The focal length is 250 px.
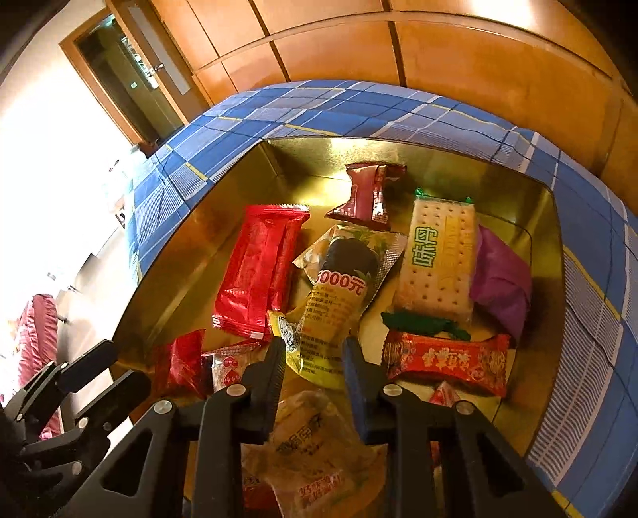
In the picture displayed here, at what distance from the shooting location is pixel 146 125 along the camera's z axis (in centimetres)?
262.8

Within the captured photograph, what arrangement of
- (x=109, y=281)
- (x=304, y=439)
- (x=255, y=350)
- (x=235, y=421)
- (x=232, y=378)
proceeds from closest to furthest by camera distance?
1. (x=235, y=421)
2. (x=304, y=439)
3. (x=232, y=378)
4. (x=255, y=350)
5. (x=109, y=281)

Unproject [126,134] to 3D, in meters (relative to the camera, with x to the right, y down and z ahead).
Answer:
(-1.784, -1.365, 1.507)

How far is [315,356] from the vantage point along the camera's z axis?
0.121 metres

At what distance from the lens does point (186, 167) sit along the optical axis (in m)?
0.394

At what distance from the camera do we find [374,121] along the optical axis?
0.888ft

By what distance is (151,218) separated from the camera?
335 millimetres

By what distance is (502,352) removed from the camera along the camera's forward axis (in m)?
0.106

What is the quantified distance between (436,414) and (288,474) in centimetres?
7.7

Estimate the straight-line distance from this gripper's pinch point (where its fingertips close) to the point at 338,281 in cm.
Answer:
3.7

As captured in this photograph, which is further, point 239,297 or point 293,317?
point 239,297

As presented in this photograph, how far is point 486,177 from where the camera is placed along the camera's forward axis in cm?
13.4

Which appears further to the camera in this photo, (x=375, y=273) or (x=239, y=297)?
(x=239, y=297)

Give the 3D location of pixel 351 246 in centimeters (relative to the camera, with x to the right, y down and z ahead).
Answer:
(2.3, -1.9, 14.6)

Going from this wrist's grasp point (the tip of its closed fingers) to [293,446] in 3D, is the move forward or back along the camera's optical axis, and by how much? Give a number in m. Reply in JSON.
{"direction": "back", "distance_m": 0.031}

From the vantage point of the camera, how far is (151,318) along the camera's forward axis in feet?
0.634

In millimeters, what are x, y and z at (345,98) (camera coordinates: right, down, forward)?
(56, -314, 341)

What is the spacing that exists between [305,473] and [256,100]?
2.286 ft

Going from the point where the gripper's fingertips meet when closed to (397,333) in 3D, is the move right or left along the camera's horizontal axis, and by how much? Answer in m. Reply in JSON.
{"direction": "right", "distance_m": 0.048}

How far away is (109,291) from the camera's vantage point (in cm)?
137.6

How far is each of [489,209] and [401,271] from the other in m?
0.099

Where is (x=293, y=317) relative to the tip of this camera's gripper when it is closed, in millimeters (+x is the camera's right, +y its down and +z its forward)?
(-13, -14, 11)

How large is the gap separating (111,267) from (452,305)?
7.406 feet

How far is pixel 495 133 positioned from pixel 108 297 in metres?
2.124

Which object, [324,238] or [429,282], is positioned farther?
[324,238]

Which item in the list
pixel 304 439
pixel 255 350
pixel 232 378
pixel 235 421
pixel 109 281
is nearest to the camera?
pixel 235 421

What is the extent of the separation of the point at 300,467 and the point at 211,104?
1500 millimetres
